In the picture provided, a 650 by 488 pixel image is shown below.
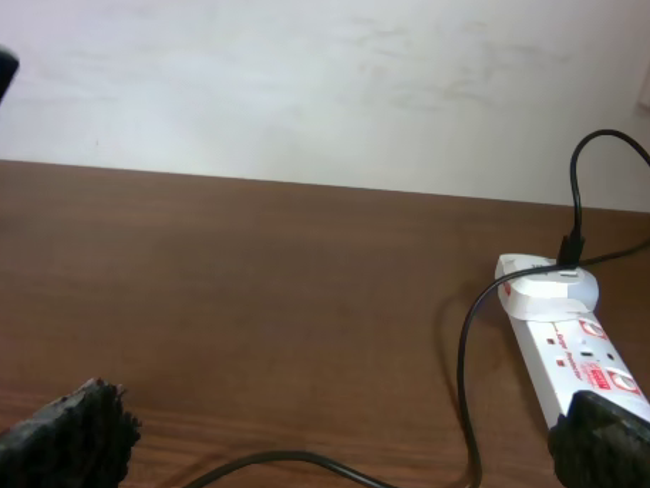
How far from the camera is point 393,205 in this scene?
58.4 cm

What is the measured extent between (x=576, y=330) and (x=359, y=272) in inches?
7.69

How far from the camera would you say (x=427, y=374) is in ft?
1.10

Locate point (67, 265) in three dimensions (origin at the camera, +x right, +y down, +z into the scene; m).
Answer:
(-0.239, 0.020, 0.440)

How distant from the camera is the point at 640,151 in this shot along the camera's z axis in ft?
1.84

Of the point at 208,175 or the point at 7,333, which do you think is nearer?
the point at 7,333

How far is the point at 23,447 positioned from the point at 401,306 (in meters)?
0.35

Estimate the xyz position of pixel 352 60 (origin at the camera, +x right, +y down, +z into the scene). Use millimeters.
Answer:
(33, -219, 549)

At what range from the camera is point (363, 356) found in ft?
1.14

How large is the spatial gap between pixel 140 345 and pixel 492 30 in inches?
19.14

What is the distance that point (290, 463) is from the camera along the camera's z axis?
27.0 cm

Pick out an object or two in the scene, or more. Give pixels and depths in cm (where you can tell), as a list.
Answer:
- cable (461, 370)
- pale wall (325, 71): 55.9 cm

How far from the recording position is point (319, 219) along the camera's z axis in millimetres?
540

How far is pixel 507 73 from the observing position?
0.53 metres

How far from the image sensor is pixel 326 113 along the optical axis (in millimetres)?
583

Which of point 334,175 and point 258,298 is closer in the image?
point 258,298

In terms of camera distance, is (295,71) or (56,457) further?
(295,71)

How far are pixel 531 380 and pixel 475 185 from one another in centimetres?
33.4
